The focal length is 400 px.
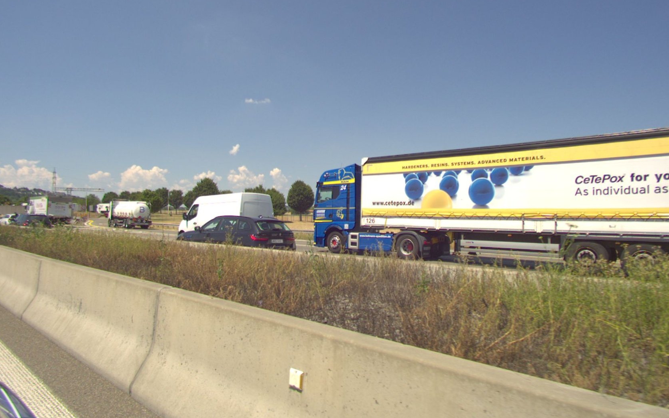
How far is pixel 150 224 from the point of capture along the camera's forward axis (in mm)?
48749

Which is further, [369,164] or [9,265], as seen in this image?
[369,164]

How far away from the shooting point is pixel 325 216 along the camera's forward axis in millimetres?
17813

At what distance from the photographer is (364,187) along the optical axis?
54.5ft

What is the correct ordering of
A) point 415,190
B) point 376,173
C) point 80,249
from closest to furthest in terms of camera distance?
point 80,249 → point 415,190 → point 376,173

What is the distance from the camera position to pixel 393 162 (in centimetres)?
1578

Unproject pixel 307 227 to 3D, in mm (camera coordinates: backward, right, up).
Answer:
(-10971, -739, -480)

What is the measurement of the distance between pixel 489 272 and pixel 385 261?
3.71m

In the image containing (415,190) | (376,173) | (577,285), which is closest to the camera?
(577,285)

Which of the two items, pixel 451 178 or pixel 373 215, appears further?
pixel 373 215

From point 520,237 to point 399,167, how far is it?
16.4 ft

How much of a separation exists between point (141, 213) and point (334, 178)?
3845 cm

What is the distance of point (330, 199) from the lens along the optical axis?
18.0 meters

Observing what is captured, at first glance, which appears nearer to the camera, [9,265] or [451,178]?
[9,265]

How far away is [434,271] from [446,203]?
355 cm

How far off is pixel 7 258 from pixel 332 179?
41.3 ft

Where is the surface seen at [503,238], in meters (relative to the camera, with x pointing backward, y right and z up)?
(-13.31, 5.55, -0.94)

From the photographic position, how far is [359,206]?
16772 mm

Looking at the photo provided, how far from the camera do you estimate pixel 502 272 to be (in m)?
12.3

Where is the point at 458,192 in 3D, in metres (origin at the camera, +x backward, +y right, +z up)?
(-14.00, 4.33, 0.57)

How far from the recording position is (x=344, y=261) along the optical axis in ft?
46.2

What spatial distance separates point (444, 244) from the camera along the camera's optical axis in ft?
47.1

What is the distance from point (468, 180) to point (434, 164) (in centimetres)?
144
